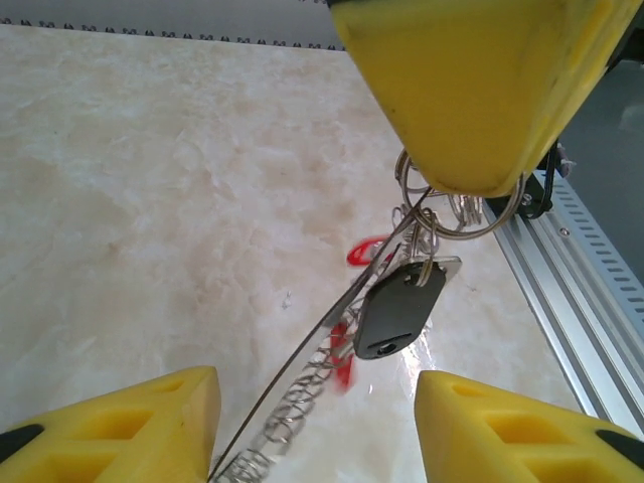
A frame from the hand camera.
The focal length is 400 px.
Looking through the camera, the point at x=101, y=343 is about 28.0 cm away.
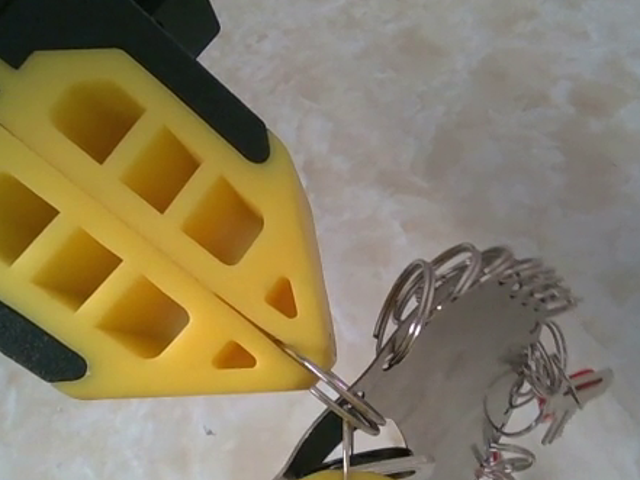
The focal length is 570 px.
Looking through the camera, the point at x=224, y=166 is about 8.8 cm away.
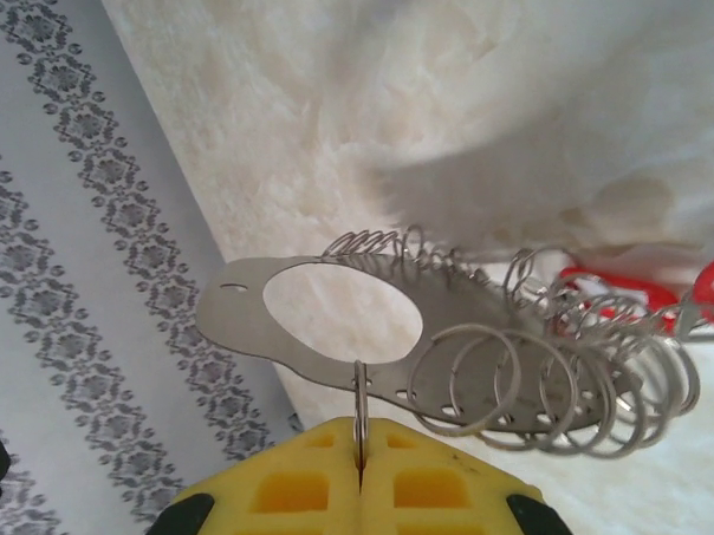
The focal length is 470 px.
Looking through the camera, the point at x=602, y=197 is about 15.8 cm away.
